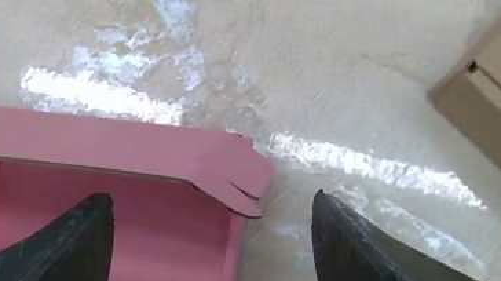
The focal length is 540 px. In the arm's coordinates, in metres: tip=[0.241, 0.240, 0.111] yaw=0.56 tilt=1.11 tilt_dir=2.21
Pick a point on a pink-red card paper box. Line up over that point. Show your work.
Pink-red card paper box: at (18, 178)
Spot straight below the gripper: (248, 226)
Gap right in the image ~ -0.112 m
Gap up in the image ~ 0.024 m
Image right, in the arm's axes = (cos(yaw), sin(yaw)) = (cos(0.56), sin(0.56)) = (0.847, 0.531)
Image up, in the arm's axes = (-sin(yaw), cos(yaw)) = (-0.531, 0.847)
Move = gap right * image right + gap up * image up = -0.112 * (0.847, 0.531) + 0.024 * (-0.531, 0.847) = (-0.108, -0.039) m
Target = tip + move = (0.241, 0.240) + (-0.108, -0.039) = (0.133, 0.201) m
Length of the move = sqrt((-0.108)**2 + (-0.039)**2) = 0.115 m
Lined up already (within 0.02 m)? 0.115 >= 0.02, so no
